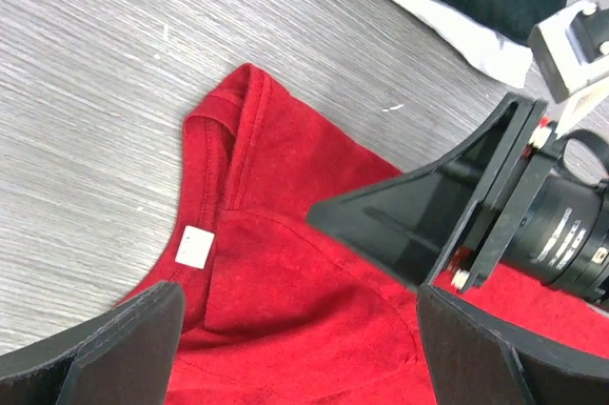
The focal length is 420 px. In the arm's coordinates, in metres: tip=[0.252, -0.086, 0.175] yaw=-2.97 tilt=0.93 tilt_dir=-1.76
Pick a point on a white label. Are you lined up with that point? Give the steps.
White label: pixel (196, 240)
Going straight down, the gripper lands at: (206, 266)
Error right in the image: about -0.007 m
Error up in the image: about 0.018 m
Image right, in the arm's axes = (cos(yaw), sin(yaw)) = (cos(-2.97), sin(-2.97)) = (-0.985, -0.171)
Image up, in the arm's axes = (-sin(yaw), cos(yaw)) = (0.171, -0.985)
Move = error right * image right + error up * image up = -0.007 * (-0.985, -0.171) + 0.018 * (0.171, -0.985) = (0.010, -0.017) m
Goal = tip + move = (0.252, -0.086) + (0.010, -0.017) = (0.262, -0.103) m
Distance to move = sqrt(0.010^2 + (-0.017)^2) = 0.01972 m
Lined up (within 0.02 m)? 0.01972 < 0.02, so yes
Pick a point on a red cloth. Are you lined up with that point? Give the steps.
Red cloth: pixel (299, 353)
Going straight down, the gripper lands at: (206, 266)
Error right in the image: about 0.060 m
Error up in the image: about -0.063 m
Image right, in the arm's axes = (cos(yaw), sin(yaw)) = (cos(-2.97), sin(-2.97)) = (-0.985, -0.171)
Image up, in the arm's axes = (-sin(yaw), cos(yaw)) = (0.171, -0.985)
Move = error right * image right + error up * image up = 0.060 * (-0.985, -0.171) + (-0.063) * (0.171, -0.985) = (-0.070, 0.052) m
Goal = tip + move = (0.252, -0.086) + (-0.070, 0.052) = (0.182, -0.034) m
Distance to move = sqrt((-0.070)^2 + 0.052^2) = 0.087 m
Lined up (within 0.02 m)? 0.087 >= 0.02, so no
